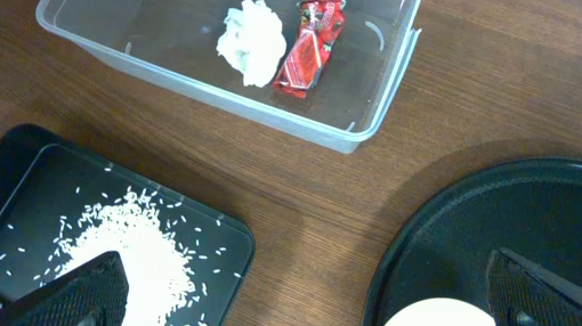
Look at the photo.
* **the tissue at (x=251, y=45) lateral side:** left
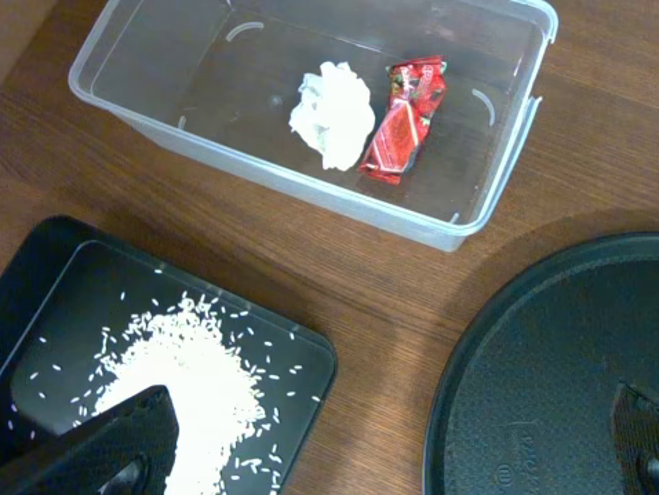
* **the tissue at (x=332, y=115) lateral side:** left
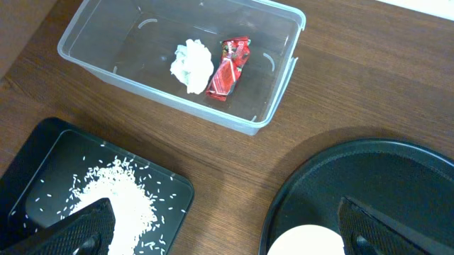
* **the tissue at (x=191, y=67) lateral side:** left
